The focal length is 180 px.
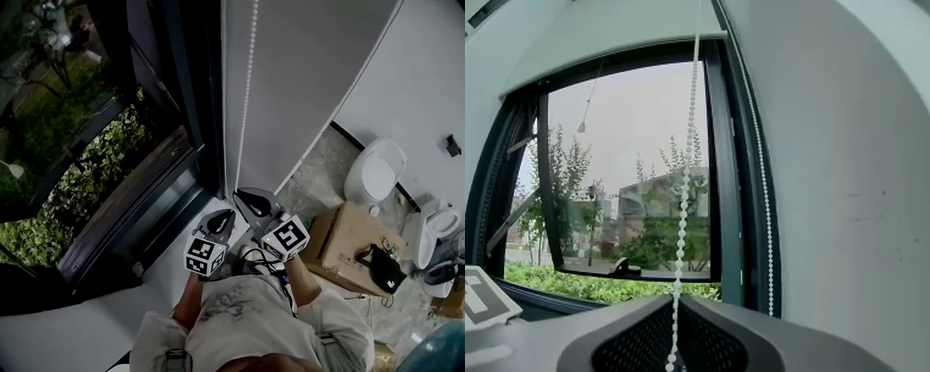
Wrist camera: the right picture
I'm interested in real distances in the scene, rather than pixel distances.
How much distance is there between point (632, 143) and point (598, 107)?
0.189m

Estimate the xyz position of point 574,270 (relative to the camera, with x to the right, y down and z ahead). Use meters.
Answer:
(-0.488, 0.327, 0.588)

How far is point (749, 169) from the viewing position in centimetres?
28.9

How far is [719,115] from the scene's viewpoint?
1.215ft

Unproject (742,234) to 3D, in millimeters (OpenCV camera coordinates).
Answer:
(75, 79, 293)

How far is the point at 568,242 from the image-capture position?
59.7cm

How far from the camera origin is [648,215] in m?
0.588

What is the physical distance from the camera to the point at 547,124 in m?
0.571

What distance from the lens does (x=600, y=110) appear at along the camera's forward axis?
57.8 centimetres

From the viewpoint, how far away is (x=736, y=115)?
1.161ft

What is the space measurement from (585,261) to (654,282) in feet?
0.947

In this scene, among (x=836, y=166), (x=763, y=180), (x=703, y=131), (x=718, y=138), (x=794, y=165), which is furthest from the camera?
(x=703, y=131)

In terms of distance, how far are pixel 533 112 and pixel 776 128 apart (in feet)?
2.684

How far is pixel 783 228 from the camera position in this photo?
0.786ft

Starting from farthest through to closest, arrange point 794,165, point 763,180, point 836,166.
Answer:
point 763,180, point 794,165, point 836,166

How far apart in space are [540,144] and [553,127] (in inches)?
3.31

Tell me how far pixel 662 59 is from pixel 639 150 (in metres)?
0.316

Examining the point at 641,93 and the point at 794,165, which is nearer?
the point at 794,165

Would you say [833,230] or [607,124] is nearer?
[833,230]

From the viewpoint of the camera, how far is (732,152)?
341 millimetres

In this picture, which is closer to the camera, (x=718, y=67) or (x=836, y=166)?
(x=836, y=166)

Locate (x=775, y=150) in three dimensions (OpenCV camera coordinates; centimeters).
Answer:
(11.7, -5.4, 27.1)

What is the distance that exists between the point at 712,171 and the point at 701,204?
10.6cm
